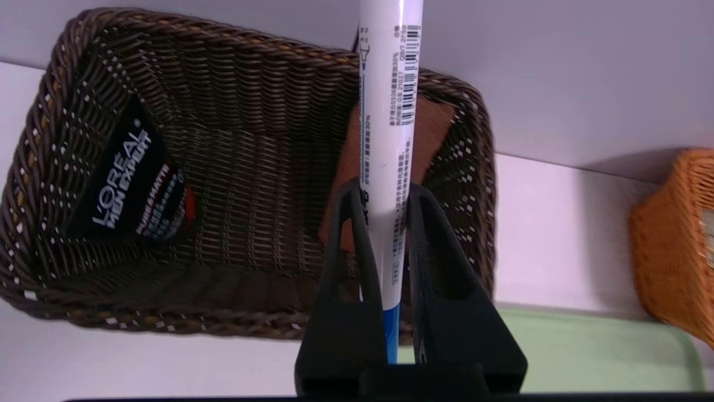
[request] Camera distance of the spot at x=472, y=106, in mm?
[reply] 283 millimetres
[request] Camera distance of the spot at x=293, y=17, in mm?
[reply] 250 millimetres
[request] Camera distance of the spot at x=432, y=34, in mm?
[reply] 254 millimetres
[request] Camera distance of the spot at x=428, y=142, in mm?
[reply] 259 millimetres
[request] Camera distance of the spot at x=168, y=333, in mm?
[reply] 202 millimetres
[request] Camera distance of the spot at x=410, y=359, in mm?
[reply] 319 millimetres
